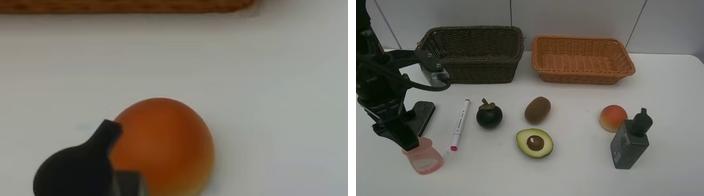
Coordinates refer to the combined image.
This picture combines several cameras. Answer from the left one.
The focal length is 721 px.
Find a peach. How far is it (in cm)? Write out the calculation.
Pixel: (163, 150)
Endpoints: (125, 109), (203, 189)
Apparent size = √((203 − 125)² + (189 − 109)²) = 112 px
True size ≈ 6.6 cm
Distance = focal length × true size ÷ apparent size = 721 × 6.6 ÷ 112 = 42.5 cm
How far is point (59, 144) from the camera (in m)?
0.467
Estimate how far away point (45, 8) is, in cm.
53.8
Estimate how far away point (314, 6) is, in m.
0.554
